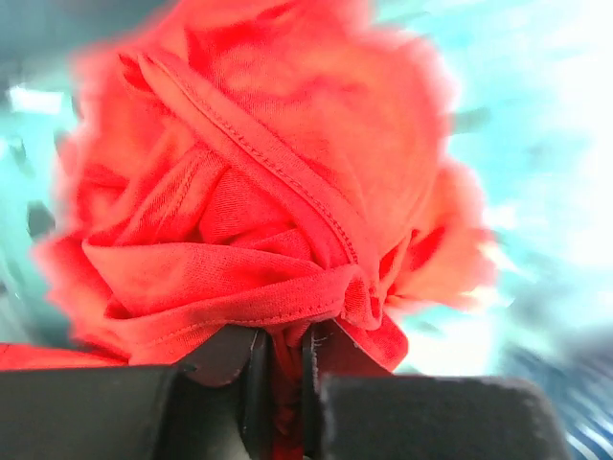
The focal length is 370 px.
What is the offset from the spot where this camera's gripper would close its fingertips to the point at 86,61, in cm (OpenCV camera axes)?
(-10.4, -10.9, 3.4)

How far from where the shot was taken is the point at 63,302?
206 millimetres

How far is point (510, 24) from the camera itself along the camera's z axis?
0.658ft

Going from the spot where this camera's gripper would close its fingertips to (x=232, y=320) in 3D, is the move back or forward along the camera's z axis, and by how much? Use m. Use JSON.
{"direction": "back", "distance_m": 0.048}

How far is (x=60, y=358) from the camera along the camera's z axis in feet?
0.634

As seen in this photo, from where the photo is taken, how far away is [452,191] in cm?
21.4

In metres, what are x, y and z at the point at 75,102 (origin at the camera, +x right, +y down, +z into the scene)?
(-0.123, -0.068, 0.191)

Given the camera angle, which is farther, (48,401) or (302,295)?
(302,295)

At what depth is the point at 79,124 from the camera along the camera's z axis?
193 millimetres

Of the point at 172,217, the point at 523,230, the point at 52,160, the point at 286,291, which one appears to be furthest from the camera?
the point at 523,230

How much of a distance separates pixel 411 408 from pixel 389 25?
8.16 inches

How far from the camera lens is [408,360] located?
0.240 meters

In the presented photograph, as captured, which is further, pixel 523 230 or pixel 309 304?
pixel 523 230

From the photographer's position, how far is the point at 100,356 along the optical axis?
0.192 meters

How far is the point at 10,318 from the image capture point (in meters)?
0.211

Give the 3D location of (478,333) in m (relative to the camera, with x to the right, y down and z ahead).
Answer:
(0.106, 0.065, 0.238)

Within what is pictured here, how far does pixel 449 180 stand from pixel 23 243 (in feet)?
0.794

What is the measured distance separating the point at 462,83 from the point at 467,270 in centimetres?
10.7

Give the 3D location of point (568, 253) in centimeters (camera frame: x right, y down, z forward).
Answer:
(16.0, 1.3, 23.1)

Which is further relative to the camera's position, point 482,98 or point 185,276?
point 482,98

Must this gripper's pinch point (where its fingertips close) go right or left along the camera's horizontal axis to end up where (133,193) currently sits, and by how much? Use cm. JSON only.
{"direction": "left", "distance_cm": 5.6}

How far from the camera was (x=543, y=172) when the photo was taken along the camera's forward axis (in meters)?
0.219

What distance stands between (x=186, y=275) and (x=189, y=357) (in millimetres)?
33

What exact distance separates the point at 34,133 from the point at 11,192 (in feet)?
0.114

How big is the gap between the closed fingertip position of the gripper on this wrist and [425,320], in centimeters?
11.9

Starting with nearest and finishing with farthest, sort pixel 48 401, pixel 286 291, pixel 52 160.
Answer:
pixel 48 401, pixel 286 291, pixel 52 160
